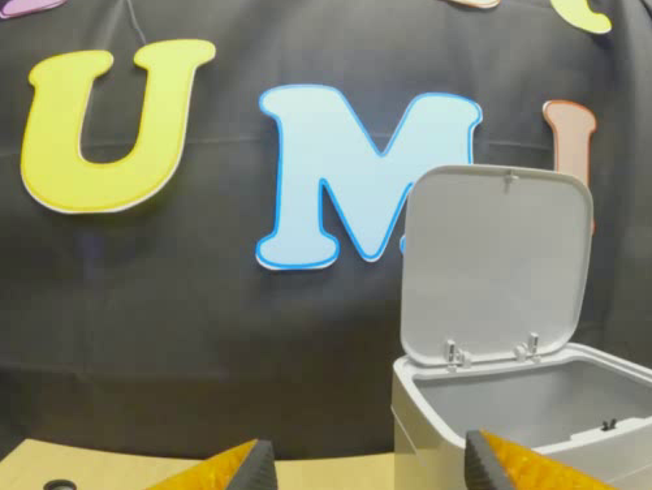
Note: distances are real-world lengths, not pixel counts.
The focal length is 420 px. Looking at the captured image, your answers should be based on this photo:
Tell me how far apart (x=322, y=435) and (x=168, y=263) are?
0.418 meters

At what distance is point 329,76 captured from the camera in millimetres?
661

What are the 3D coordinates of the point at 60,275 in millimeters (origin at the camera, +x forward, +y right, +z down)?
(570, -426, 52)

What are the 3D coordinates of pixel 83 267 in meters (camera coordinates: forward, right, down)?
(0.578, -0.382, 0.038)

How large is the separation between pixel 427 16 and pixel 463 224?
59.2cm

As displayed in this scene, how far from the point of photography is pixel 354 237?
0.651 metres

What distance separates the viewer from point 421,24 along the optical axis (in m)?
0.690

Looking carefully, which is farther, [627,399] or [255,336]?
[255,336]

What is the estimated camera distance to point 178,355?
615mm

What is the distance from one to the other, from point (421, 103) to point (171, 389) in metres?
0.682

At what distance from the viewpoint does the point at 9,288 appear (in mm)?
546

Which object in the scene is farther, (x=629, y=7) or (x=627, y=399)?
(x=629, y=7)

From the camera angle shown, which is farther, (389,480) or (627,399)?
(389,480)

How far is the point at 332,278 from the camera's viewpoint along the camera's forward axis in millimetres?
656

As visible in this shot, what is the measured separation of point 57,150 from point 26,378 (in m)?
0.438

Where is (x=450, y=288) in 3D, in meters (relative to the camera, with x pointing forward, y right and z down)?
(0.377, 0.117, 0.046)

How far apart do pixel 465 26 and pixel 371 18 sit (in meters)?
0.184

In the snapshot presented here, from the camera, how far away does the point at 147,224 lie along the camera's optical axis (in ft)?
1.968

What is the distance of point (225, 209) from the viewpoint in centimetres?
62.6

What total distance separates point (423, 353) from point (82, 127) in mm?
633

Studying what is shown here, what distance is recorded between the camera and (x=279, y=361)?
25.33 inches
